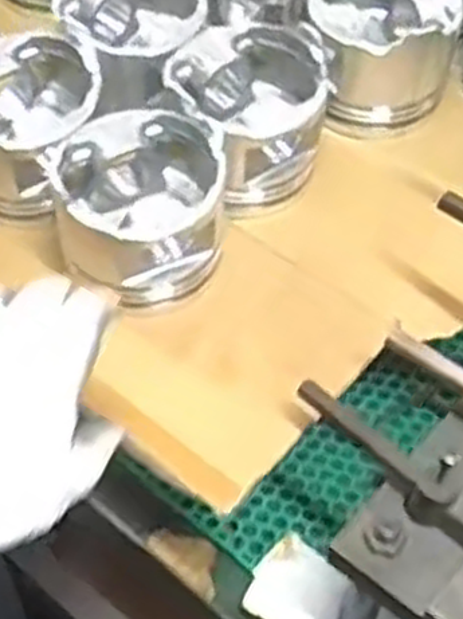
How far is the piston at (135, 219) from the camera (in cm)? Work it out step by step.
Endpoints: (135, 109), (135, 307)
Real size ≈ 12.0 cm
Size in the image = 307 - 109 = 198 px
Focal length ≈ 970 px
Depth = focal length · real size / size in the image = 970 · 12.0 / 198 = 58.8 cm
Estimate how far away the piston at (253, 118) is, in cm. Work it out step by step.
Endpoints: (246, 22), (246, 209)
Real size ≈ 12.3 cm
Size in the image = 209 - 22 = 187 px
Depth = focal length · real size / size in the image = 970 · 12.3 / 187 = 63.8 cm
